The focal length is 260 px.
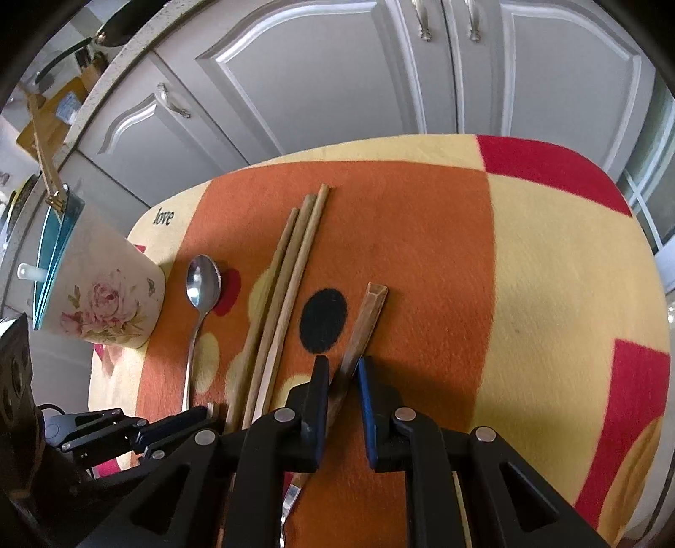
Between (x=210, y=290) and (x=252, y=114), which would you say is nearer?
(x=210, y=290)

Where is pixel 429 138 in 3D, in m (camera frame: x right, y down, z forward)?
(0.068, -0.122, 0.163)

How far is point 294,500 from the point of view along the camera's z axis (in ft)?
0.357

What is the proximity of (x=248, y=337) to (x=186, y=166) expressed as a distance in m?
0.593

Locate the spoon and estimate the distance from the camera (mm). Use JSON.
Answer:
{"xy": [201, 282], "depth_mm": 162}

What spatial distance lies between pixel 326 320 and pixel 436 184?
110mm

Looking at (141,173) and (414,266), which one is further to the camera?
(141,173)

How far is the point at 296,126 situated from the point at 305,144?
49mm

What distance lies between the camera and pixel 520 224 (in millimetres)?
121

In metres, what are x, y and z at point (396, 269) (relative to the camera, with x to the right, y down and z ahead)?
(0.031, -0.016, 0.138)

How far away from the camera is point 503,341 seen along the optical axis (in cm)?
10.8

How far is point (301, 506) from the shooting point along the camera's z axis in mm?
109

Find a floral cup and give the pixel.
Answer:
(97, 295)

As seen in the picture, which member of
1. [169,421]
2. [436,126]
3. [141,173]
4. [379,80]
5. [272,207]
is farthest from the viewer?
[141,173]

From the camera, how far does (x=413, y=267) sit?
0.135m

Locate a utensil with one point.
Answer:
[44,160]

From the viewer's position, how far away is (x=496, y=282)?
117 millimetres

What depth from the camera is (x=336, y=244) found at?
0.156m

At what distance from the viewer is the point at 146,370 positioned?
18.3cm

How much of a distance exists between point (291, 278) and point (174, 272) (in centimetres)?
13.9
